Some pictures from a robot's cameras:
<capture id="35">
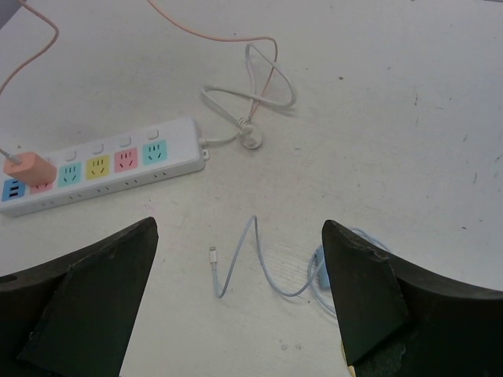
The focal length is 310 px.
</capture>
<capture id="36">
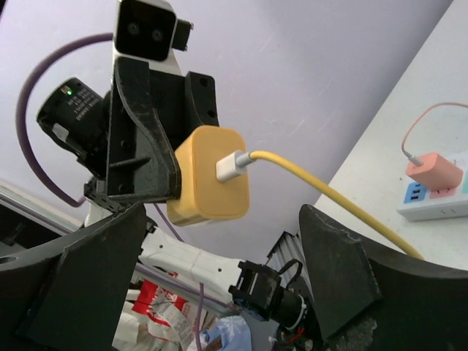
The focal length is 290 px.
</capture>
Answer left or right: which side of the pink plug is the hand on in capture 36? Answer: Left.
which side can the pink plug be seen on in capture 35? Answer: Left.
